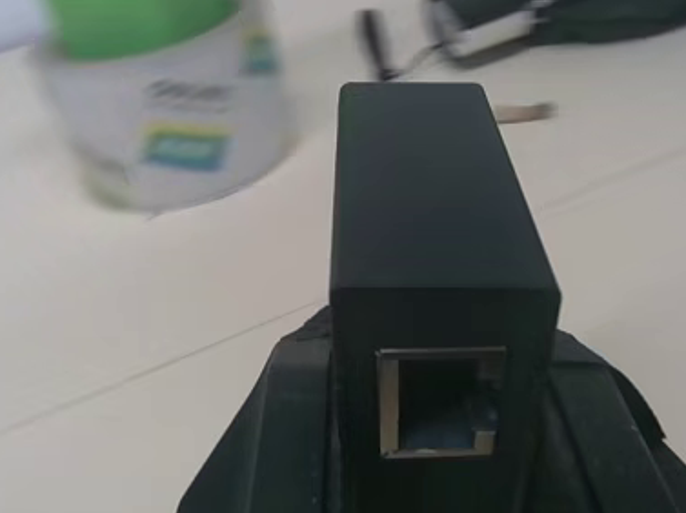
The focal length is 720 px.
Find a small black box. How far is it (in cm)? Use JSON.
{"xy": [446, 299], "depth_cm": 6.2}
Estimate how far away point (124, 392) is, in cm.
19.9
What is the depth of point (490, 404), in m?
0.067
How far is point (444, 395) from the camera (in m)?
0.068
